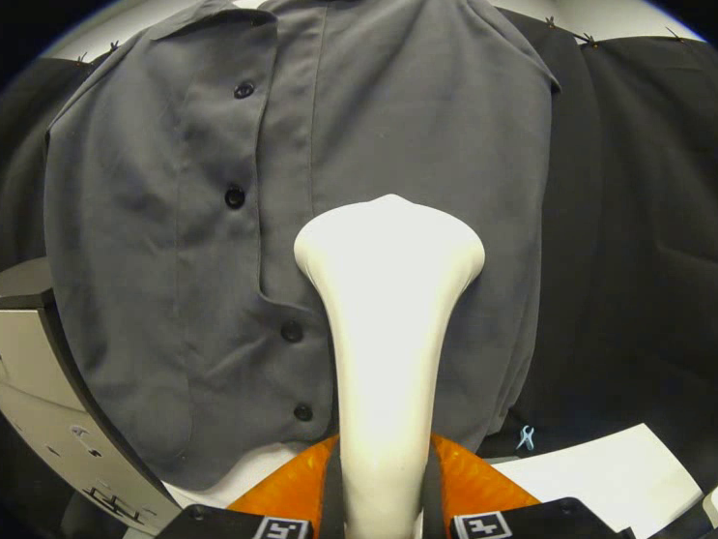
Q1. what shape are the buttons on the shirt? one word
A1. round

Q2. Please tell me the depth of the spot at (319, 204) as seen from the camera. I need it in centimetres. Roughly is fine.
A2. roughly 22 centimetres

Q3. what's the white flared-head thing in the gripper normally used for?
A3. likely steaming wrinkles out of clothes

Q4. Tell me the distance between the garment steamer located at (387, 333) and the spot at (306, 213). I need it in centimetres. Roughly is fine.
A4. roughly 13 centimetres

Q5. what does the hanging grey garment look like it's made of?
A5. woven fabric

